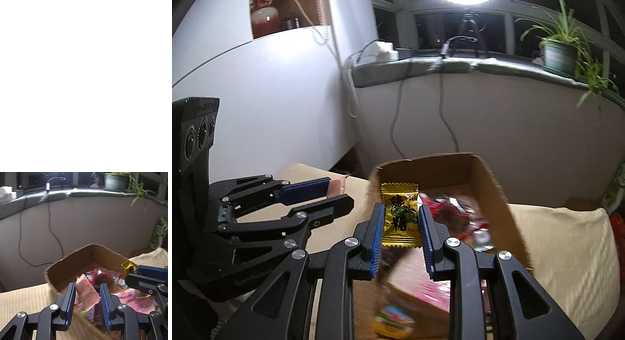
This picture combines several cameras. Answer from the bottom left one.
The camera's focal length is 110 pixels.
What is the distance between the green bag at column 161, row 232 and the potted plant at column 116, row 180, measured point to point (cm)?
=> 54.5
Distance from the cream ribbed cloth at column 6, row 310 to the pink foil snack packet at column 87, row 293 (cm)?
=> 23.9
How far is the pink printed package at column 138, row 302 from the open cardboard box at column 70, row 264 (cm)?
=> 18.5
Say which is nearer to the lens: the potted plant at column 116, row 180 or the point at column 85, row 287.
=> point at column 85, row 287
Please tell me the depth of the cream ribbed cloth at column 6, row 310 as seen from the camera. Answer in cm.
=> 19.7
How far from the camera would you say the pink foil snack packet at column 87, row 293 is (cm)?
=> 10.6
